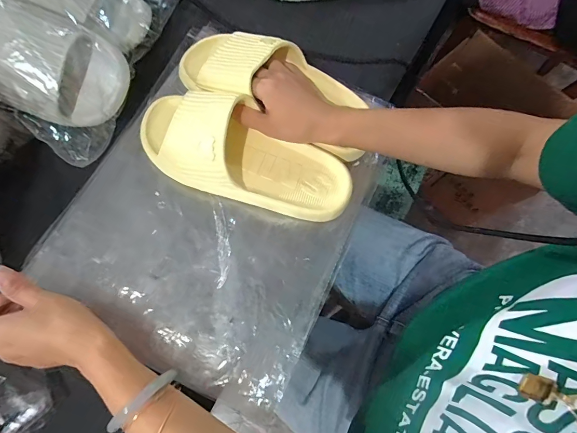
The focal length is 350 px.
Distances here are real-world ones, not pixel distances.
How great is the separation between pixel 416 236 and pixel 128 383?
483mm

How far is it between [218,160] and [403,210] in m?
0.708

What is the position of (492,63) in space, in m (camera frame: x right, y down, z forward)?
(0.650, -0.489, 1.103)

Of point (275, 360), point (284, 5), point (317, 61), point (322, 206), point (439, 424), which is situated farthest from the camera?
point (284, 5)

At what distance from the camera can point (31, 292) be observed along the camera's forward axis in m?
0.321

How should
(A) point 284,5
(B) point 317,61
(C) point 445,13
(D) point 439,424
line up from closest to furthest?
(D) point 439,424 < (B) point 317,61 < (A) point 284,5 < (C) point 445,13

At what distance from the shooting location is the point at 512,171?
36.6cm

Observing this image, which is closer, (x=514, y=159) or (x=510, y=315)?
(x=510, y=315)

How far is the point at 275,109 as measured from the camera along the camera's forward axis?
14.31 inches

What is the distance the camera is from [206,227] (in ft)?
1.269

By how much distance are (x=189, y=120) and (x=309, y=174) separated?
147mm

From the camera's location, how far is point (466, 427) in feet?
0.797

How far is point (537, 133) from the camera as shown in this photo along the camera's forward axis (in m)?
0.341

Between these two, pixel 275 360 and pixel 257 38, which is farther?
pixel 257 38

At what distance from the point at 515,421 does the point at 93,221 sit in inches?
16.34

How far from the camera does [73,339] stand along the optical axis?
0.980ft

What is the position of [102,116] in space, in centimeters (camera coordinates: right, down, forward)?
(-20.6, -11.1, 38.4)

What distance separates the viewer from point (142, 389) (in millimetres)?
296

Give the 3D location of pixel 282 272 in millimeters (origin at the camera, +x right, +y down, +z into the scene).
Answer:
(-7, 62, 380)

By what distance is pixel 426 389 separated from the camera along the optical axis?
0.304 m

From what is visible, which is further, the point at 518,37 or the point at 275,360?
the point at 518,37

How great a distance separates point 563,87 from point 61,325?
1.422 meters

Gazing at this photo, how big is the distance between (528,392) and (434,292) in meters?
0.292
